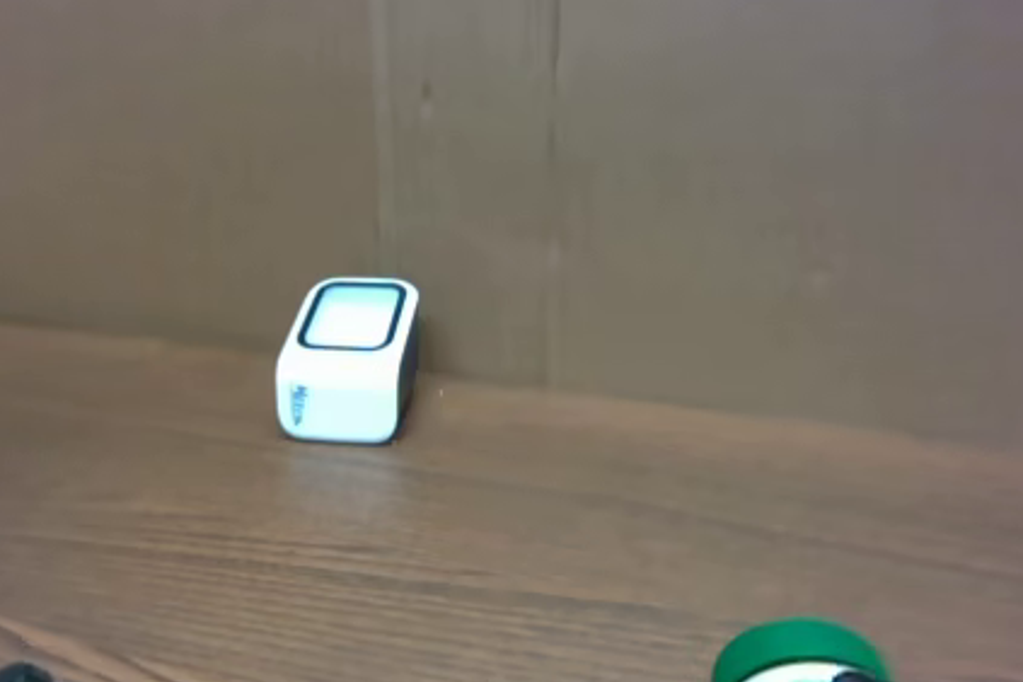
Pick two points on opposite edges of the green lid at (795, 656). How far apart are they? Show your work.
True size ~ 5.5 cm
Edges: (714, 671), (869, 644)
Size in pixels = sqrt((869 - 714)**2 + (671 - 644)**2) = 157 px
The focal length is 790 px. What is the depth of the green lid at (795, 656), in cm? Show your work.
Depth = focal length * true size / size in pixels = 790 * 5.5 / 157 = 27.7 cm
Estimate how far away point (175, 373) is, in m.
0.704
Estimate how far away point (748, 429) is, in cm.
57.6
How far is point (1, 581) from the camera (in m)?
0.431
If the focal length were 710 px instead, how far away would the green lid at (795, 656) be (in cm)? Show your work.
Depth = focal length * true size / size in pixels = 710 * 5.5 / 157 = 24.9 cm
